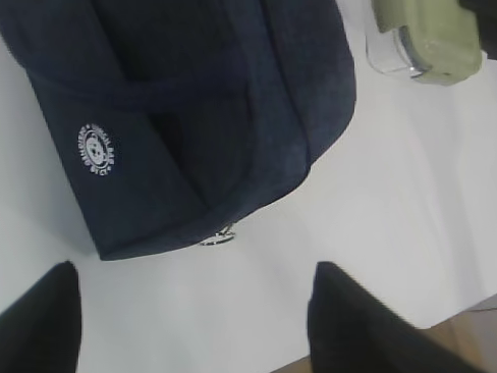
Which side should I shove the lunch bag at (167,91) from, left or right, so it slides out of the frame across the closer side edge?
Right
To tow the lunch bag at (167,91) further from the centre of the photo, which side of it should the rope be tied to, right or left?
Left
